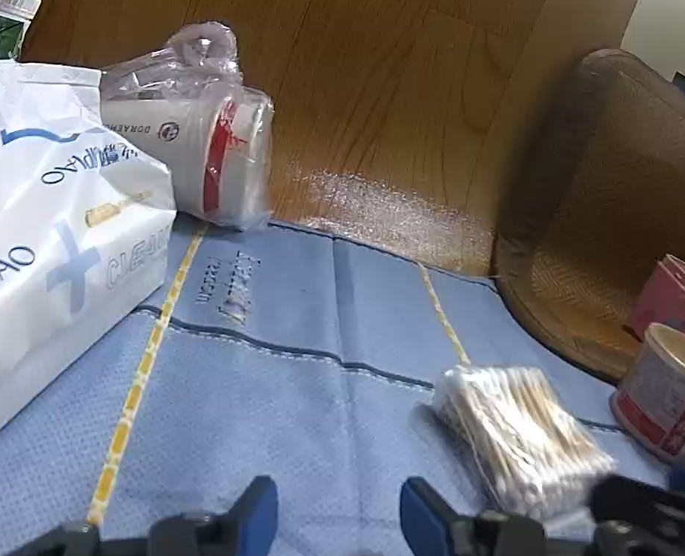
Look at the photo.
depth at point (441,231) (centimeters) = 46.7
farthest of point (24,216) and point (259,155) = point (259,155)
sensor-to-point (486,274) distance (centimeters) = 46.3
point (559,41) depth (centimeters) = 42.9
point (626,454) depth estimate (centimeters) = 26.2
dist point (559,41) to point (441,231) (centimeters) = 20.6
